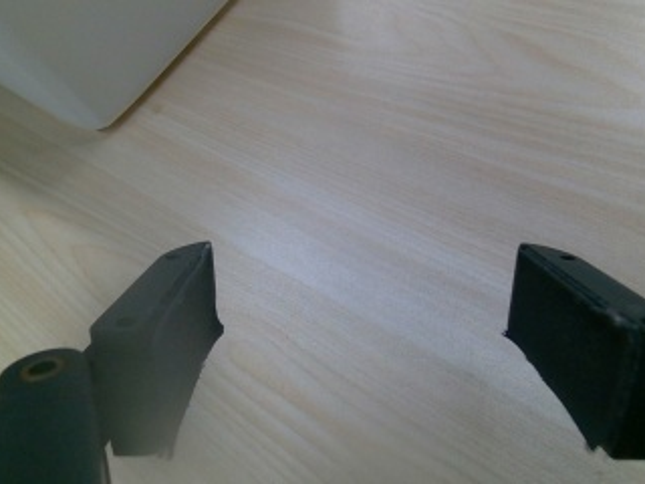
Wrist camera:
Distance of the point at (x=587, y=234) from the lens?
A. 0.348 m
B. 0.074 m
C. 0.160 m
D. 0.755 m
C.

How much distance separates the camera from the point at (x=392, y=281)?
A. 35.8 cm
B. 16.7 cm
B.

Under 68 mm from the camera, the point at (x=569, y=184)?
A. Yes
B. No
B.

